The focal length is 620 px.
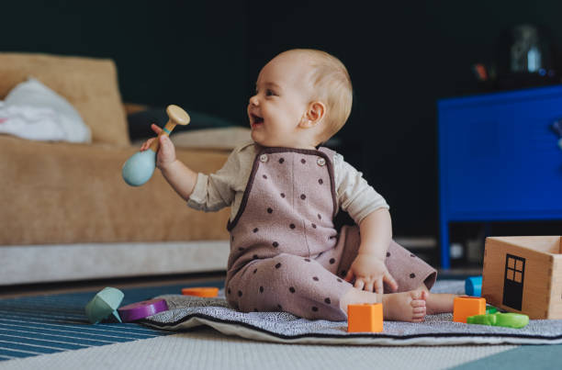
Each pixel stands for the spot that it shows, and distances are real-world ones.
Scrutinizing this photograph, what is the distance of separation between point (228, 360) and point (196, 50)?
291 cm

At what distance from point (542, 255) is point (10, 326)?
0.81m

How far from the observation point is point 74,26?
280cm

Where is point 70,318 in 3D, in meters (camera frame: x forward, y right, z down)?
(1.07, -0.36, 0.23)

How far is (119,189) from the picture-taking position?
175cm

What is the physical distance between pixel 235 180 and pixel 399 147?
1.97 meters

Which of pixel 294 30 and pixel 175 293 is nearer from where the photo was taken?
pixel 175 293

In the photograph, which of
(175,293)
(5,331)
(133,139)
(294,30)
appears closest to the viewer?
(5,331)

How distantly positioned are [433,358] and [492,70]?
2015 millimetres

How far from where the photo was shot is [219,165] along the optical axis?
1999 millimetres

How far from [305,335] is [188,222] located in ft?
3.84

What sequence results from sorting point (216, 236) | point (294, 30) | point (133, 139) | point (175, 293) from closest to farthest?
point (175, 293) < point (216, 236) < point (133, 139) < point (294, 30)

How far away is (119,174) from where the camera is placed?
175cm

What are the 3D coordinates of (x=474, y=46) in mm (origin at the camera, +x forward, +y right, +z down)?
(2730, 850, -610)

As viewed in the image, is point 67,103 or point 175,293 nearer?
point 175,293

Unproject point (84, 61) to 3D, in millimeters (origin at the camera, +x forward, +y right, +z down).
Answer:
(2480, -787, -495)

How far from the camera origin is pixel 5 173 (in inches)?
60.5

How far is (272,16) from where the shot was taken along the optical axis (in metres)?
3.52

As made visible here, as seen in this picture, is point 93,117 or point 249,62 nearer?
point 93,117

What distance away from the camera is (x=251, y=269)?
0.99m

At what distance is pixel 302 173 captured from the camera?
3.47ft

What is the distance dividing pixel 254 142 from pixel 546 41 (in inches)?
68.0

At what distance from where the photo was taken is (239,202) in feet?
3.55
